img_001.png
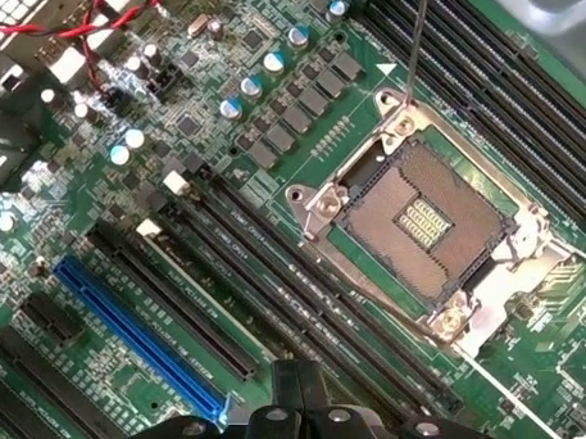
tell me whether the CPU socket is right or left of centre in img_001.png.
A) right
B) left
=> A
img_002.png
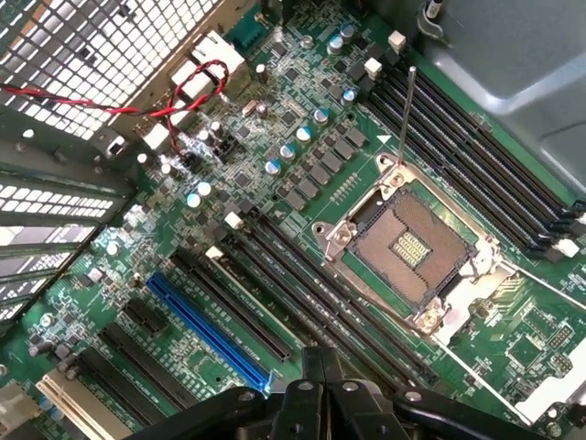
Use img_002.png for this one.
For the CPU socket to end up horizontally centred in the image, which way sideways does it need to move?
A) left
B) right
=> A
